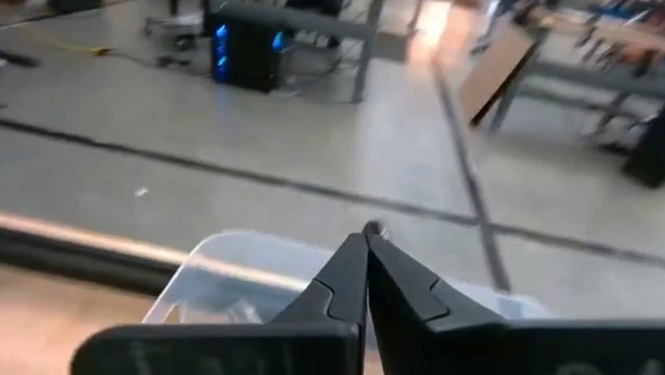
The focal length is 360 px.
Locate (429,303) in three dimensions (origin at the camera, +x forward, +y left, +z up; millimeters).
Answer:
(64, -17, -21)

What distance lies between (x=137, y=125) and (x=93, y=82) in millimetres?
704

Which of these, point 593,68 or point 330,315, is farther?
point 593,68

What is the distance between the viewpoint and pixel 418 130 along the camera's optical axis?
2.642 m

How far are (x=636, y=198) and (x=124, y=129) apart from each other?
321.5 cm

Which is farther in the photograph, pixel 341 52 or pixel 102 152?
pixel 341 52

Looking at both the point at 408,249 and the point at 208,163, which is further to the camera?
the point at 208,163

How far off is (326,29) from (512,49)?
148.0 cm

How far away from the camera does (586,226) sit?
77.41 inches

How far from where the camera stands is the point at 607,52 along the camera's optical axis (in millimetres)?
3133

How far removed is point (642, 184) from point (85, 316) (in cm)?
327.5

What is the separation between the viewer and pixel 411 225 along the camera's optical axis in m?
1.741

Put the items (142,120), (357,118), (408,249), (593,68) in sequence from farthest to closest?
(593,68)
(357,118)
(142,120)
(408,249)

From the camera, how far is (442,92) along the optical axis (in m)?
3.422

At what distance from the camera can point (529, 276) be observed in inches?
62.09

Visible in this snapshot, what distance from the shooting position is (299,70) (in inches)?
127.64

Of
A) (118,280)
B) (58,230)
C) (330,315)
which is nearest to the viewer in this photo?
(330,315)

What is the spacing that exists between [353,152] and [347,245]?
2151 millimetres

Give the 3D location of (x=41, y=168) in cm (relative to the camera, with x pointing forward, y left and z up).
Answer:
(165.8, 134.4, 9.0)

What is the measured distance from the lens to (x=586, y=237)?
1.878m

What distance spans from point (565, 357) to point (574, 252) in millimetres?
2120

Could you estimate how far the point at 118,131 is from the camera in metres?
2.011

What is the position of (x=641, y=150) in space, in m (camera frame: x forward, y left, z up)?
(2.550, -2.231, 0.269)
